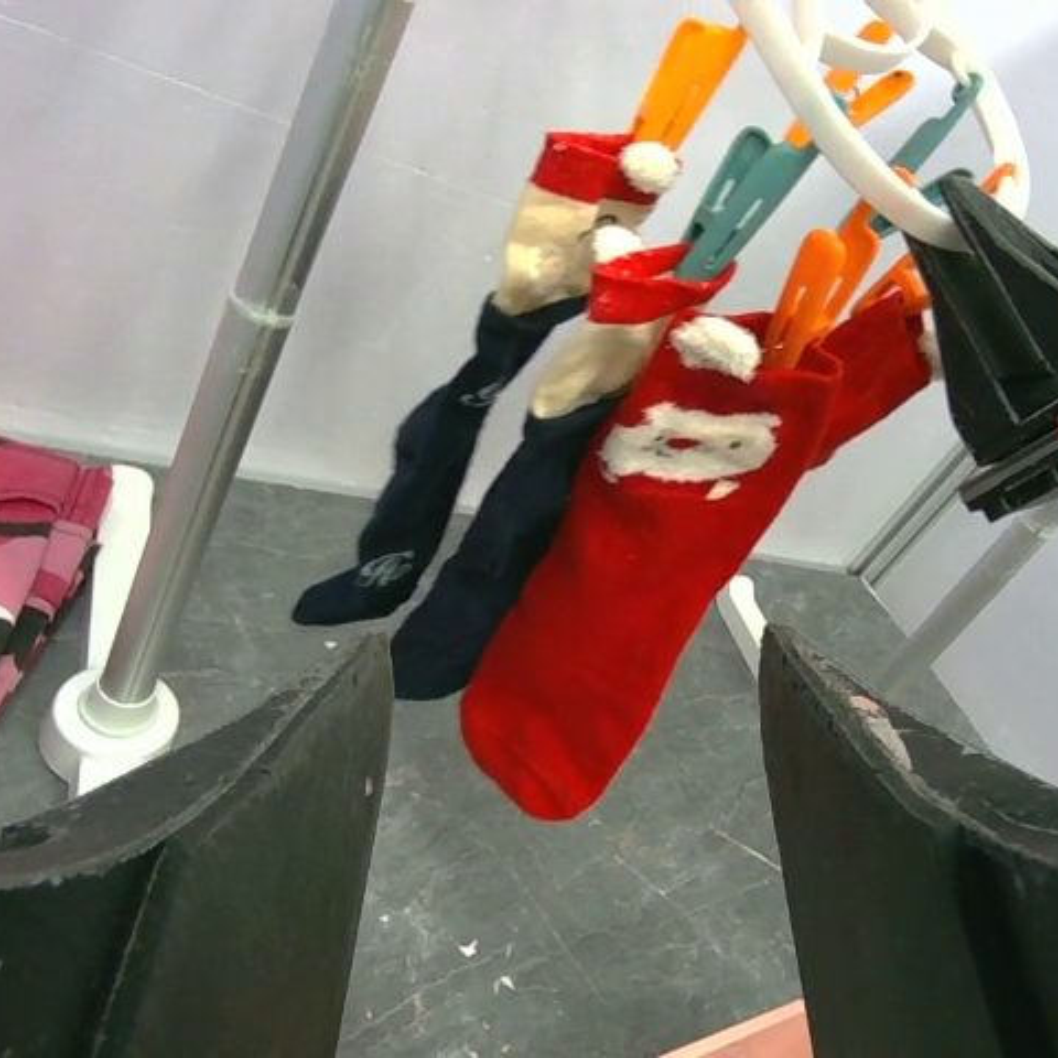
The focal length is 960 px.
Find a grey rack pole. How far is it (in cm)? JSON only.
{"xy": [133, 671], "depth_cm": 42.7}
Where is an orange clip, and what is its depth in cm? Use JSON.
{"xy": [671, 87], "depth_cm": 30.2}
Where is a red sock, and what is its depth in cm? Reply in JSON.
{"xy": [710, 441], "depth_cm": 32.5}
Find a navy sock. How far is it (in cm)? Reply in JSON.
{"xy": [397, 556], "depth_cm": 37.1}
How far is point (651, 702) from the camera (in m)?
0.387
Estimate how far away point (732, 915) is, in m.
0.588
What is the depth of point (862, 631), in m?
0.953
